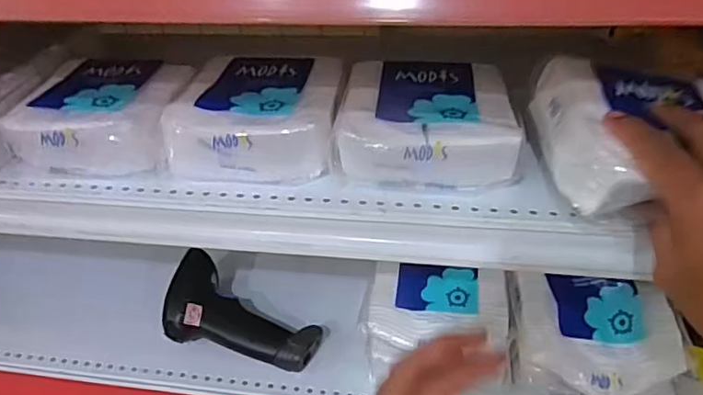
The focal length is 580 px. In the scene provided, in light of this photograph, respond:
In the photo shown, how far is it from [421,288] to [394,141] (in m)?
0.184

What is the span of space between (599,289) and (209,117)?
0.347 m

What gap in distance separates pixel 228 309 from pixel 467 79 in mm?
331

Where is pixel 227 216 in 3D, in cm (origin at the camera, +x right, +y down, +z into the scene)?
(-8.6, 1.3, 40.0)

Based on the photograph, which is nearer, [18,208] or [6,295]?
[18,208]

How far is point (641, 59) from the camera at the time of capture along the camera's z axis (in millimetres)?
552

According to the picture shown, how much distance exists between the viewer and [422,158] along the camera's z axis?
37.8cm

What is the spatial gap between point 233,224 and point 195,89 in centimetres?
11.8

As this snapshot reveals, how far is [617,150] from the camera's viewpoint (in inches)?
12.62

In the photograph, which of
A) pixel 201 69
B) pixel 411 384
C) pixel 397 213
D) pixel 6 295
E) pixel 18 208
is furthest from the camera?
pixel 6 295

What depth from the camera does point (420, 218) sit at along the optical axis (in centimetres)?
39.1

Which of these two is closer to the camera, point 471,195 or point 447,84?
point 471,195

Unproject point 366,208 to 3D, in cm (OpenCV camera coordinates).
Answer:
(1.0, 0.8, 39.7)

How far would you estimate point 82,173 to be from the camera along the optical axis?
0.428m

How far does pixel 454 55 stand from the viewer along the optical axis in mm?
610

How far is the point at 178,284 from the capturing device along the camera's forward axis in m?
0.580

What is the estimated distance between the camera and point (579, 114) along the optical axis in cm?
35.6

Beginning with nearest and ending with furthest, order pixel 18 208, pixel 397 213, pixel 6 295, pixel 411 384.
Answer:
1. pixel 411 384
2. pixel 397 213
3. pixel 18 208
4. pixel 6 295

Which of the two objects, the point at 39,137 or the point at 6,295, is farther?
the point at 6,295

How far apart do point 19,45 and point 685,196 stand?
58.2 cm

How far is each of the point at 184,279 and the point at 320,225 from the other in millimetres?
245

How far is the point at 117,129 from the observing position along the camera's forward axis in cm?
40.6

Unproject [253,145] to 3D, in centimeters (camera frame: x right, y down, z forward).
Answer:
(-6.7, -3.5, 39.5)
